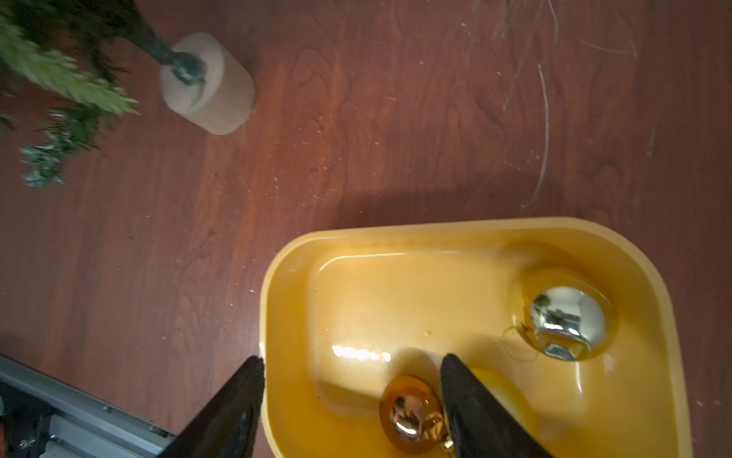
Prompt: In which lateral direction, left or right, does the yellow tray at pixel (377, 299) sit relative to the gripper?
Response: Right, judging by the image.

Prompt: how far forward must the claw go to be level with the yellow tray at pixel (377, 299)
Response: 11.6 centimeters more.

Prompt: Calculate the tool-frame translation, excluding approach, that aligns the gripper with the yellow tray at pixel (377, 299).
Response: Go 1.9 centimeters right and 7.1 centimeters down.

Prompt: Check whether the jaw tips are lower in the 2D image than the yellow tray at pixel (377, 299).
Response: Yes.

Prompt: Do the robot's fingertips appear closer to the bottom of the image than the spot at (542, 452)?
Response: No.

